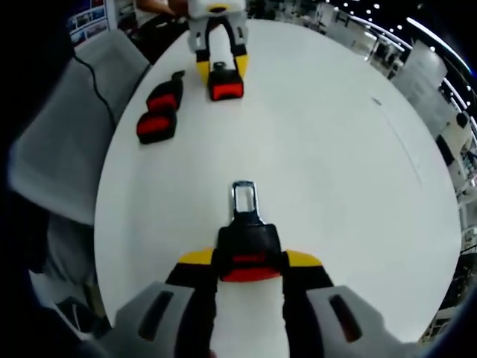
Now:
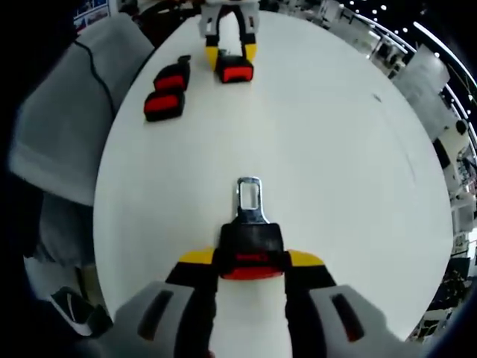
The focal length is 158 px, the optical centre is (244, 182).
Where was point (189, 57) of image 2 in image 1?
[183, 72]
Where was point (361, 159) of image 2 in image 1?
[361, 168]
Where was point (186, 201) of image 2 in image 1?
[179, 223]
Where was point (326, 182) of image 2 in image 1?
[322, 197]
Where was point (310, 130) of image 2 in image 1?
[304, 143]
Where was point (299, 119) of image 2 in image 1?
[292, 132]
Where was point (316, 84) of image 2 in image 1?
[311, 92]
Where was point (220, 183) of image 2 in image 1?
[211, 204]
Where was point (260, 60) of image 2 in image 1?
[253, 71]
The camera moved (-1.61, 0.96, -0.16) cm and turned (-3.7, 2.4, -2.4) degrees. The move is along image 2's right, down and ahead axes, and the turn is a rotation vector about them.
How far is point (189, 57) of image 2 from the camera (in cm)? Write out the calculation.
Same point in image 1: (183, 72)
Lens distortion: too large to triangulate
Depth ≈ 23.8 cm
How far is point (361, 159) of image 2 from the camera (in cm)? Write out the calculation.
Same point in image 1: (361, 168)
Lens distortion: too large to triangulate
Depth ≈ 18.6 cm
